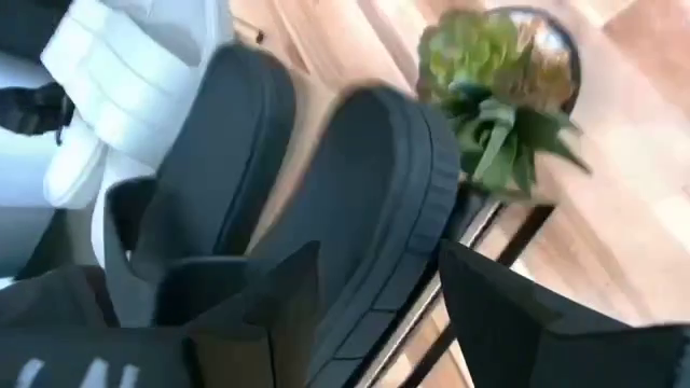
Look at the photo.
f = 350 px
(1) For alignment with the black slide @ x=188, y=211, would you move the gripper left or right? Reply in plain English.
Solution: To grasp the black slide @ x=188, y=211, the jaws have to slide left.
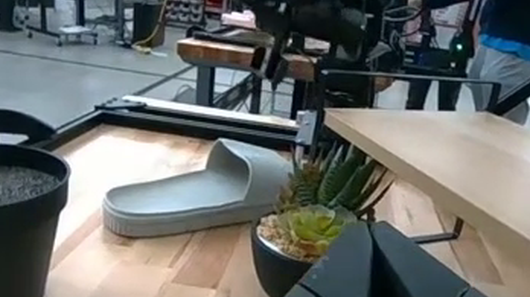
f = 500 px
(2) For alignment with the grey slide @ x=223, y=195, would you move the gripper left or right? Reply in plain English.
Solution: To grasp the grey slide @ x=223, y=195, the jaws have to slide left.
